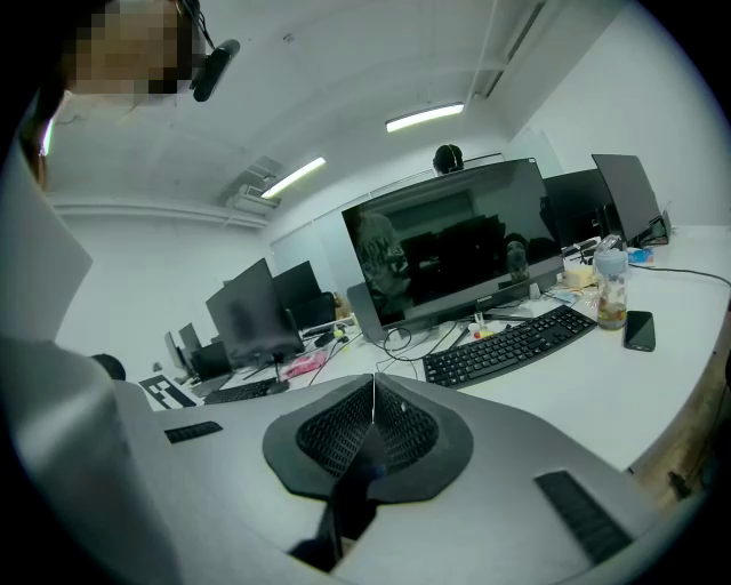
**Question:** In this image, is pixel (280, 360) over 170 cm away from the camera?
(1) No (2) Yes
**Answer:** (1) No

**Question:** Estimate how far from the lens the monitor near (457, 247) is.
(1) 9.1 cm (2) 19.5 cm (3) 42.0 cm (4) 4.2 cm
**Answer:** (3) 42.0 cm

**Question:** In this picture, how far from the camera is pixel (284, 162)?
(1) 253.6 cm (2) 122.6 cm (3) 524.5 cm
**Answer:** (1) 253.6 cm

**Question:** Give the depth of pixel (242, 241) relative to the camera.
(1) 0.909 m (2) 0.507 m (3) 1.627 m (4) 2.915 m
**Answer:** (4) 2.915 m

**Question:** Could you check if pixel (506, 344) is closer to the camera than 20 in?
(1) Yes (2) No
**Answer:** (1) Yes

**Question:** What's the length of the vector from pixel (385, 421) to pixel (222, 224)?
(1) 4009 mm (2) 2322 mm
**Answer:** (1) 4009 mm

